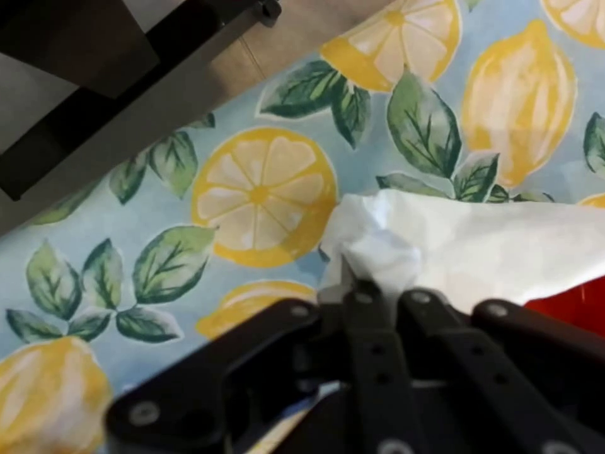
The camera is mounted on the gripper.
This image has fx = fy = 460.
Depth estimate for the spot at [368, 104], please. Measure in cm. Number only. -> 25.3
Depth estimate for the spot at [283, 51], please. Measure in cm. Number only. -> 100.0
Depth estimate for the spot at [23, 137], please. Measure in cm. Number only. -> 86.1
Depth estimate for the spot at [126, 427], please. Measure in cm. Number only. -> 8.1
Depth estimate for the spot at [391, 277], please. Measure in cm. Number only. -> 14.6
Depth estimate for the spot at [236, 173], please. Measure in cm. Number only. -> 24.3
